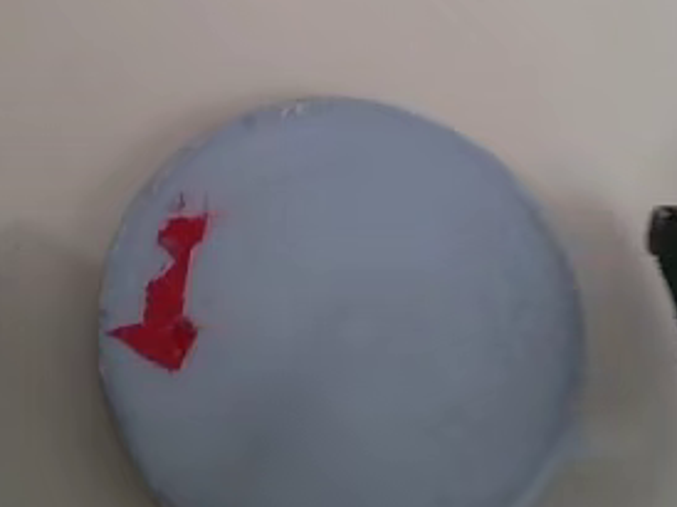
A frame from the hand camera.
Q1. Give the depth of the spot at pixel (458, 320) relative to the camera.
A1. Approximately 97 millimetres.

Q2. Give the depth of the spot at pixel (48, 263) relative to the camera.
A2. Approximately 106 millimetres.

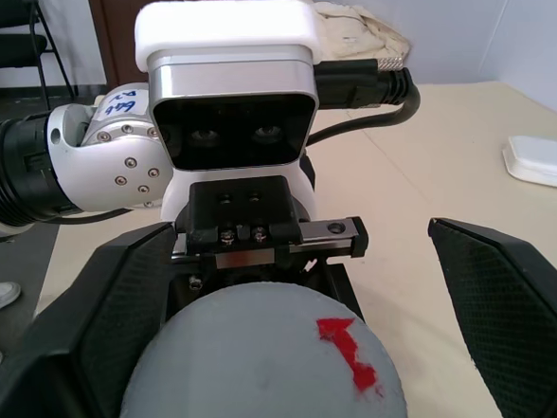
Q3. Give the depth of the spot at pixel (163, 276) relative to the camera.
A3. Approximately 90 millimetres.

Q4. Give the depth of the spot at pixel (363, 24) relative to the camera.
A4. Approximately 1135 millimetres.

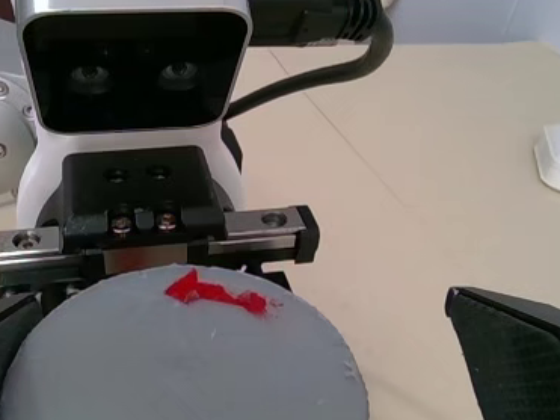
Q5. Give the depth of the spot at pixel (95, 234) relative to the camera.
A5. Approximately 123 millimetres.

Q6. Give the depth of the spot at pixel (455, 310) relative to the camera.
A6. Approximately 105 millimetres.

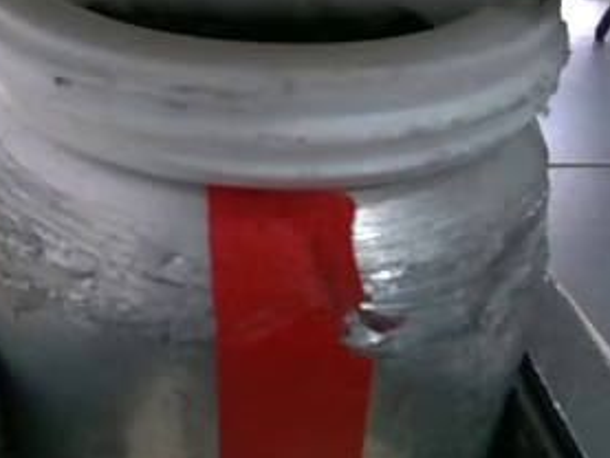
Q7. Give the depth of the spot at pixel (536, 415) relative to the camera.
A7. Approximately 69 millimetres.

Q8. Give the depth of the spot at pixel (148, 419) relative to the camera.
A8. Approximately 61 millimetres.

